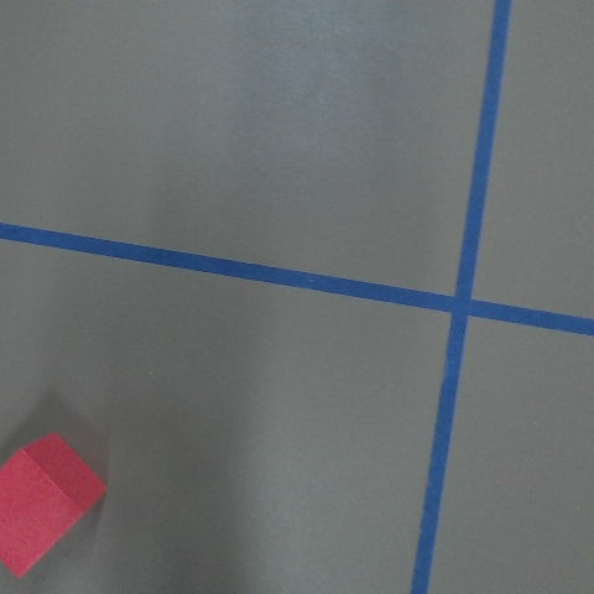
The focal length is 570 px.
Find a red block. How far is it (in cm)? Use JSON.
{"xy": [45, 488], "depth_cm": 30.9}
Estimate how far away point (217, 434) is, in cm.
35.6
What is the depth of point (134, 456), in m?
0.358
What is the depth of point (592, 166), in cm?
35.1
